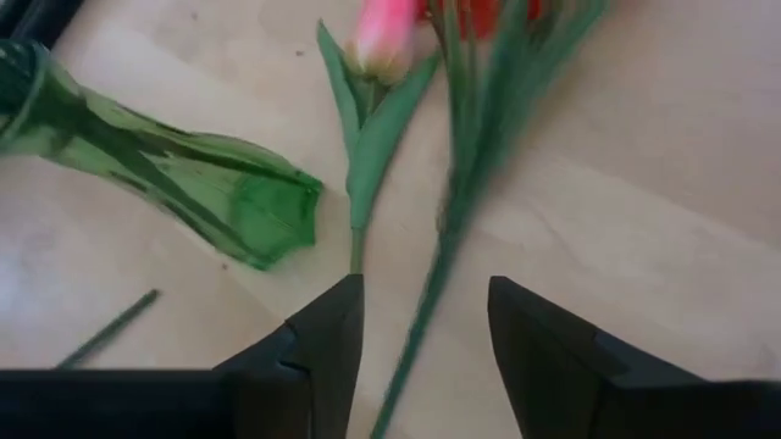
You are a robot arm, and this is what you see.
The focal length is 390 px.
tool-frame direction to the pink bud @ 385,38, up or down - up
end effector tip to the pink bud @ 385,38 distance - 133 millimetres
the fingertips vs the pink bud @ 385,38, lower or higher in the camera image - lower
